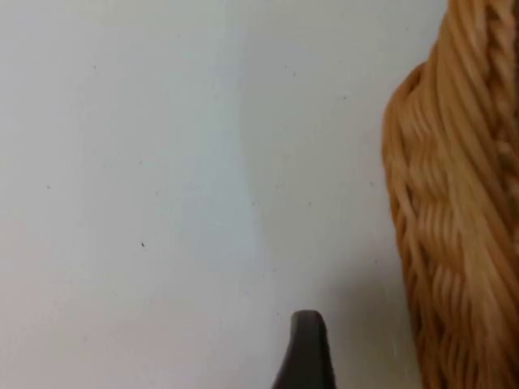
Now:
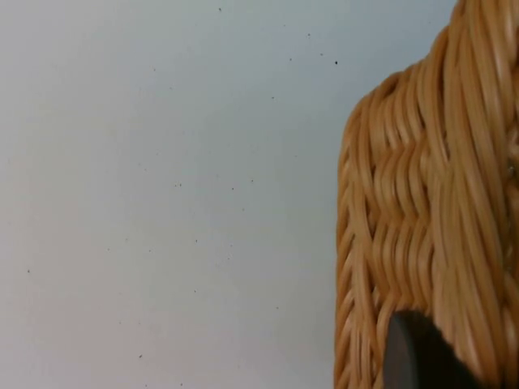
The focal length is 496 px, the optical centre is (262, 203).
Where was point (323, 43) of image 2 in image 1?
out of view
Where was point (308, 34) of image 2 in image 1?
out of view
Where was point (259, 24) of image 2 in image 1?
out of view
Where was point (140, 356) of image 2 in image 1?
hidden
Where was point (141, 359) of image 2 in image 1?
hidden
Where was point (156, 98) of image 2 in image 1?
out of view
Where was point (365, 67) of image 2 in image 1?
out of view
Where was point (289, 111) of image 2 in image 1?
out of view
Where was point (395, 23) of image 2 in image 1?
out of view
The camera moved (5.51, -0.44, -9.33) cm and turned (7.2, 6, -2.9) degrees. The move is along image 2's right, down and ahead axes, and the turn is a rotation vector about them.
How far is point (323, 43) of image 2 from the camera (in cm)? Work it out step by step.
Same point in image 1: out of view, so can't triangulate
Estimated depth ≈ 33.0 cm
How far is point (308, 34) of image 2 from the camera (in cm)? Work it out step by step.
Same point in image 1: out of view, so can't triangulate
Estimated depth ≈ 32.6 cm
